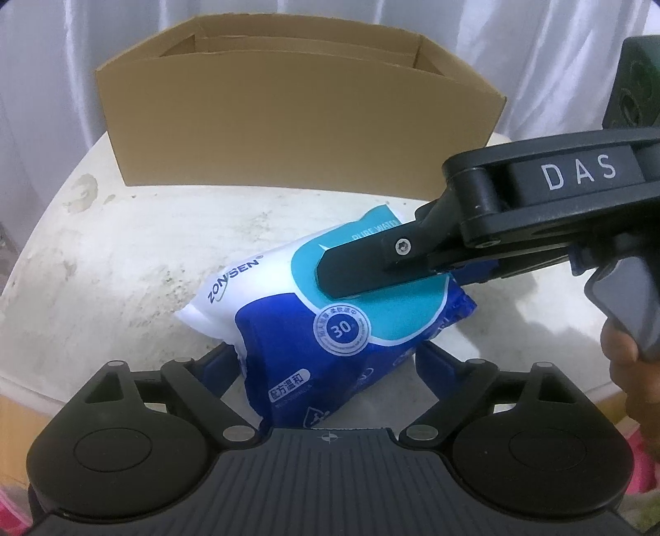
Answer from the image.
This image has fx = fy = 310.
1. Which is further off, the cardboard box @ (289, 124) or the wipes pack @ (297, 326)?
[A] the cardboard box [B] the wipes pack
A
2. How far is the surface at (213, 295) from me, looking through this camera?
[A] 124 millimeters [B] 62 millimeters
A
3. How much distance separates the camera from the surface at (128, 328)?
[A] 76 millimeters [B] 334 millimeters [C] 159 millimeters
C
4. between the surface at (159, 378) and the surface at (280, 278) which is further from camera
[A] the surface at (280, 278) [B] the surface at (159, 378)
A
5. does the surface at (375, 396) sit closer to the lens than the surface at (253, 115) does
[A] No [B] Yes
B
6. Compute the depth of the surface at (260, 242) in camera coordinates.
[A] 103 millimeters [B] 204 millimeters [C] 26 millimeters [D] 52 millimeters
B
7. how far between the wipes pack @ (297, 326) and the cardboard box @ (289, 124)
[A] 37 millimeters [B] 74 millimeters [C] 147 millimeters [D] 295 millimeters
C
